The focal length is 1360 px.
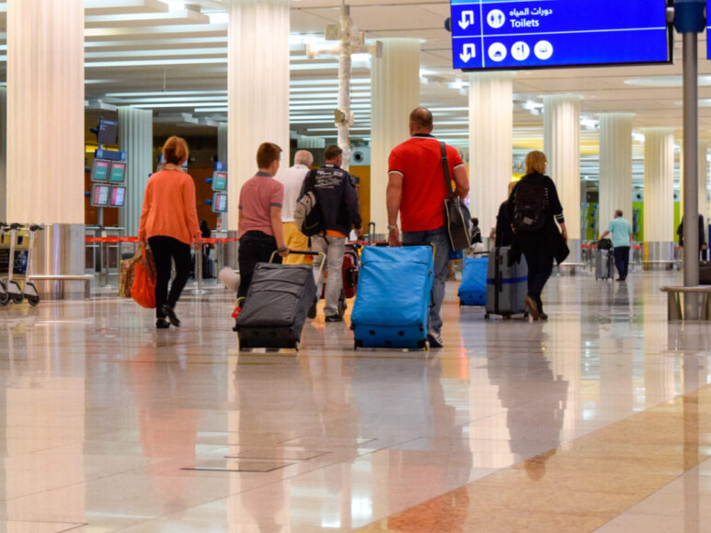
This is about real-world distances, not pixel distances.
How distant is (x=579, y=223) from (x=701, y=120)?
546 centimetres

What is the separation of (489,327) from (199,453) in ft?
26.5

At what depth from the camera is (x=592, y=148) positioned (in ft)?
205

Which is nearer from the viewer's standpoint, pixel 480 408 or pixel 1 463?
pixel 1 463

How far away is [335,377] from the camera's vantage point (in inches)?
304

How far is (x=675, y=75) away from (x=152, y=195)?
86.6 ft

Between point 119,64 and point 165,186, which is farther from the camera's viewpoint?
point 119,64

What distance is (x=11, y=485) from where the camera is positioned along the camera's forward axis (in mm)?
4090

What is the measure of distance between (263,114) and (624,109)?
22533mm

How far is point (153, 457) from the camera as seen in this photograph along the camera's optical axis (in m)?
4.70

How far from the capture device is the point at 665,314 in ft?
49.5

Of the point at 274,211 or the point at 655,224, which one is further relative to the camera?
the point at 655,224

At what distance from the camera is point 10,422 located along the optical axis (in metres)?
5.61

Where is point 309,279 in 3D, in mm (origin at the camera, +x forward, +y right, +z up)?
(9603, -322, -90)

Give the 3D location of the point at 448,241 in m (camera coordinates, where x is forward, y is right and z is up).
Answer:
(10.10, 0.69, 0.18)

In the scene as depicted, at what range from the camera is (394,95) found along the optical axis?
29.4 metres

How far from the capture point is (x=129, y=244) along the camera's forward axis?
4363cm

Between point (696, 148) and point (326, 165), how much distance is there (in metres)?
3.54

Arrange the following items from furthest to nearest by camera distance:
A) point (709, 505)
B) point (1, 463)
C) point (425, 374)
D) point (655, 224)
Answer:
1. point (655, 224)
2. point (425, 374)
3. point (1, 463)
4. point (709, 505)

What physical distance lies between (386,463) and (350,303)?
13.9m

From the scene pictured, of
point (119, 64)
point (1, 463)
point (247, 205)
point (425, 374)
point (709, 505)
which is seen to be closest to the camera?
point (709, 505)

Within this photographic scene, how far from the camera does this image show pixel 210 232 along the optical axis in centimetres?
4236

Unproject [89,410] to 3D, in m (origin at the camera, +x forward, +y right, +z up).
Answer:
(6.10, -1.20, -0.65)
